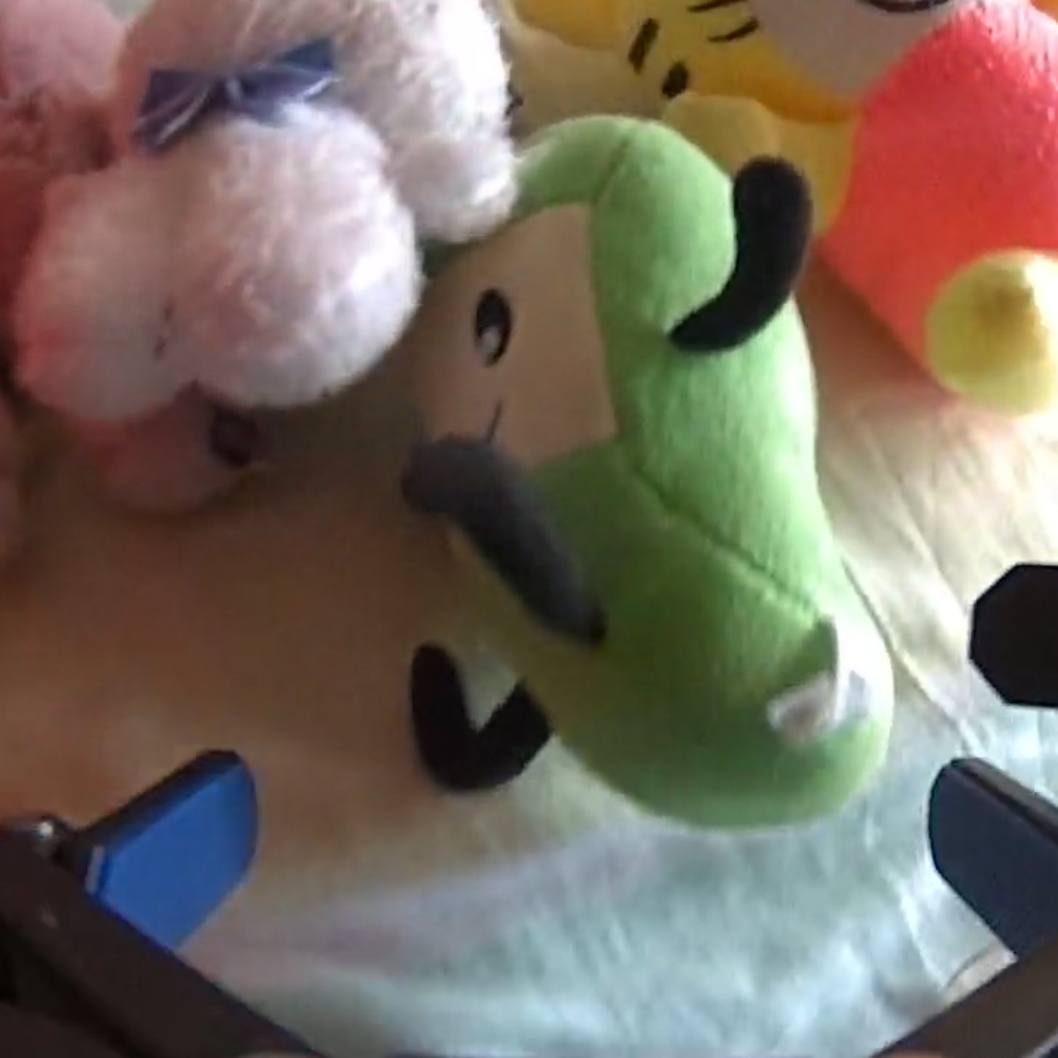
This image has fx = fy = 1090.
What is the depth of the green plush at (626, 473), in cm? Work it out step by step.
Real size ≈ 5.9 cm
Endpoints: (405, 481), (814, 468)
Size in pixels = √((814 - 405)² + (481 - 468)²) = 409 px
Depth = focal length × real size / size in pixels = 1090 × 5.9 / 409 = 15.7 cm
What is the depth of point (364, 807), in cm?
19.4
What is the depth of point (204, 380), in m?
0.153
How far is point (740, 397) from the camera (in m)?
0.155
